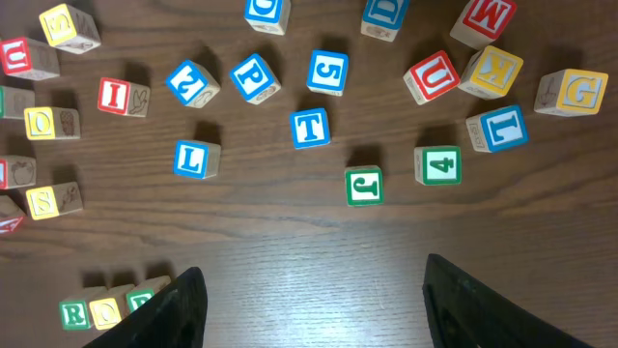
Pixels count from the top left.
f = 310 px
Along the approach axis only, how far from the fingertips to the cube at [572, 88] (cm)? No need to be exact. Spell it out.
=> seventeen centimetres
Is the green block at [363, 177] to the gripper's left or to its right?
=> right
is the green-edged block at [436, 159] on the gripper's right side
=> yes
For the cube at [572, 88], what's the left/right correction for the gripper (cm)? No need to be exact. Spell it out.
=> right twenty centimetres
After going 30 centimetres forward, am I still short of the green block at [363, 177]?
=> no
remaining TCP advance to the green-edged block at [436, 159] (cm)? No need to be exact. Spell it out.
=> sixteen centimetres
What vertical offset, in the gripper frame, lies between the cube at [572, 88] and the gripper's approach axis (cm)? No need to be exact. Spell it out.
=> up three centimetres
